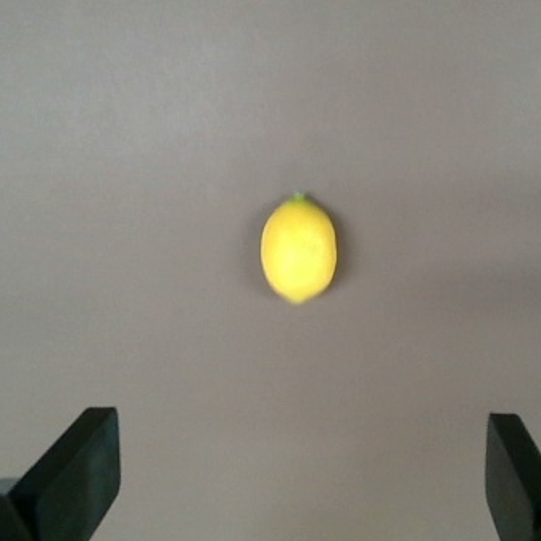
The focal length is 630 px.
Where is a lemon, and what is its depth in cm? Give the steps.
Location: (297, 245)
Edges: (298, 194), (298, 303)
Size in pixels = 303 − 194 = 109 px
Actual size ≈ 9.5 cm
Distance = focal length × actual size / size in pixels = 630 × 9.5 / 109 = 54.9 cm
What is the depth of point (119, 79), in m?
0.556
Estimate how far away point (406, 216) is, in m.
0.569
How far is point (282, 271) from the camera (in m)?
0.523
